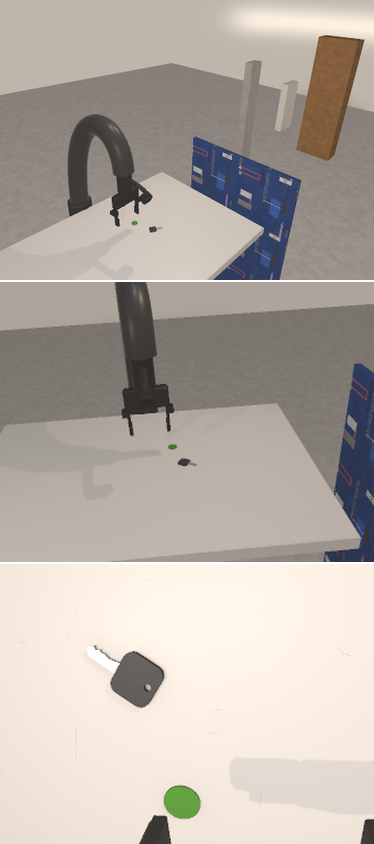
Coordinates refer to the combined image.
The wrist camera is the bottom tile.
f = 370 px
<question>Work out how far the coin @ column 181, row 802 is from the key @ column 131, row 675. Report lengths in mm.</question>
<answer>79</answer>
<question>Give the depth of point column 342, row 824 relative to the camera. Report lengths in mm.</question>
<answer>196</answer>
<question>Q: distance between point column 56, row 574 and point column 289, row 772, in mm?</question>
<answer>173</answer>
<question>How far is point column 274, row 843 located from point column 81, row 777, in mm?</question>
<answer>129</answer>
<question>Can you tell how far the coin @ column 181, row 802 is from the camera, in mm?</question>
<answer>212</answer>
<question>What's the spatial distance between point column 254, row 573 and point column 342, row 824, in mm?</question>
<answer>152</answer>
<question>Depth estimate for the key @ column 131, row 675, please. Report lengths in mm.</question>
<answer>195</answer>
